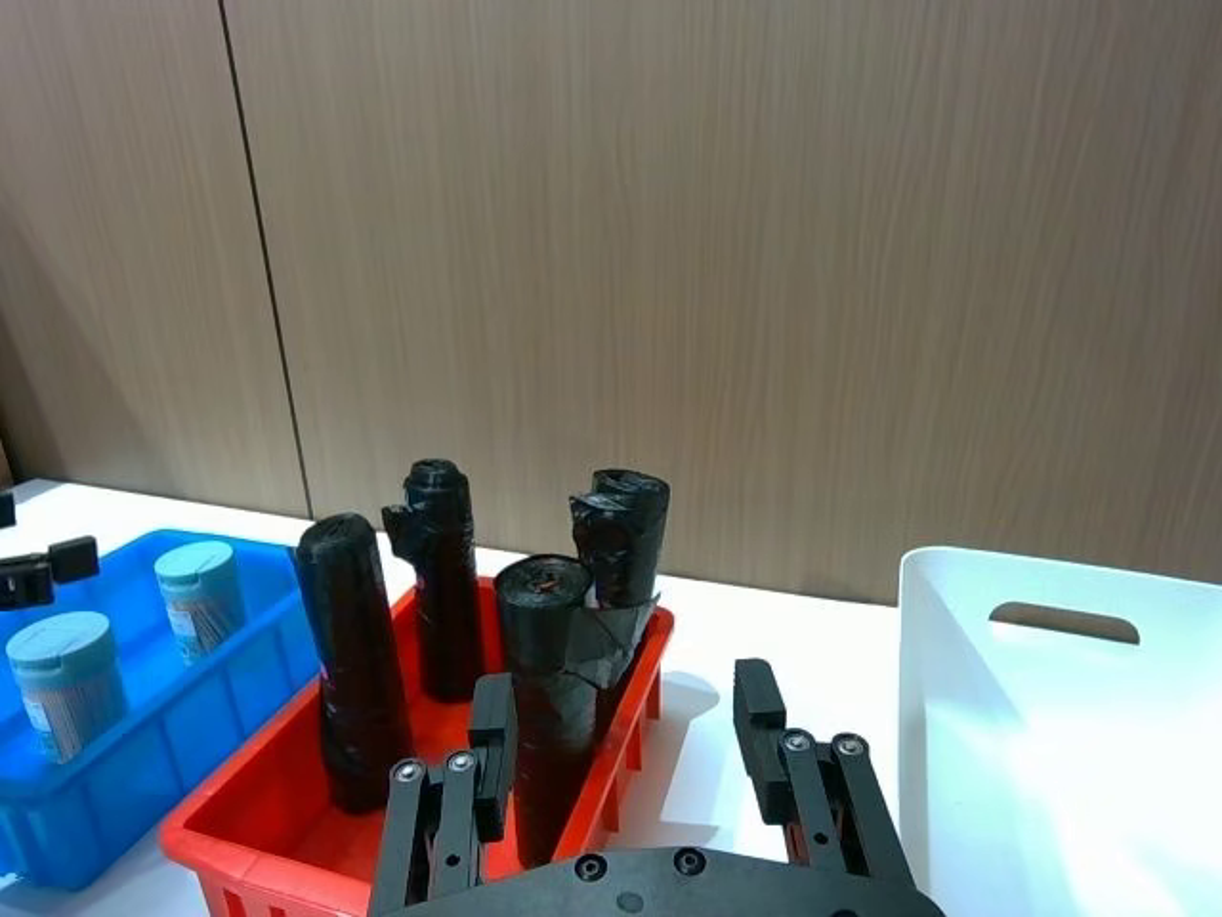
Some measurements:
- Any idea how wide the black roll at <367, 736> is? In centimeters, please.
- 3.7 cm.
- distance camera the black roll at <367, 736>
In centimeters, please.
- 39.0 cm.
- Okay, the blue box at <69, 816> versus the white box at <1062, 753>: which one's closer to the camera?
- The blue box.
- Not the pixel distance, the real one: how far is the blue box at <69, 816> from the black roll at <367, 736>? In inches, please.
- 5.4 in.
